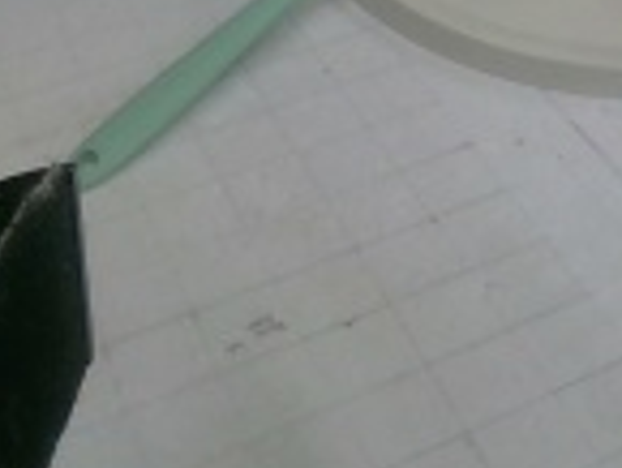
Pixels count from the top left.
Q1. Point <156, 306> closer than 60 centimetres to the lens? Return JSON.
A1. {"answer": true}

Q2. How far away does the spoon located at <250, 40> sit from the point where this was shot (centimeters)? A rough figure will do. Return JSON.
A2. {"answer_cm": 29}

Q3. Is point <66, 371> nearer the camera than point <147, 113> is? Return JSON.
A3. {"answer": true}

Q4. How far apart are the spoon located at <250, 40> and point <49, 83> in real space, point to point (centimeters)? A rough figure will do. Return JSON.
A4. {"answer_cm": 7}

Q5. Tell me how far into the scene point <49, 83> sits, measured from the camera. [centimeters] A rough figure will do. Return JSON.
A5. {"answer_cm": 29}

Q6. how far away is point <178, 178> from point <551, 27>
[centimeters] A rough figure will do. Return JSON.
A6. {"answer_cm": 13}

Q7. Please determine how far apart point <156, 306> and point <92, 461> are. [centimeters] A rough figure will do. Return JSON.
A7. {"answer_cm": 4}

